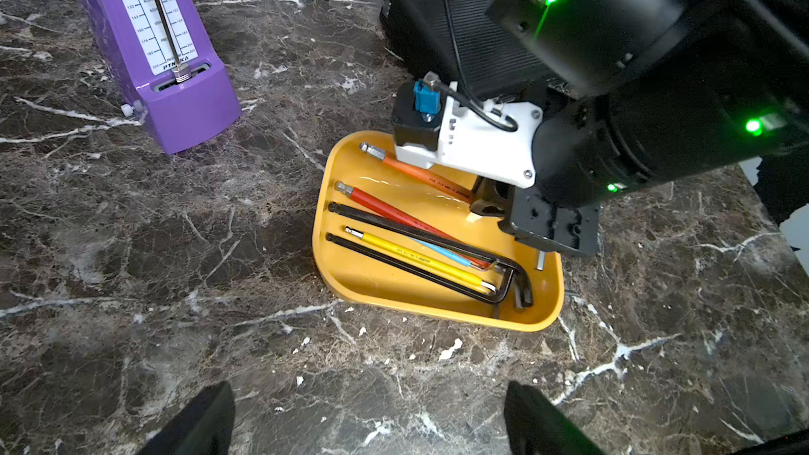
fingertip distance (the purple metronome at (166, 64))	0.316m.
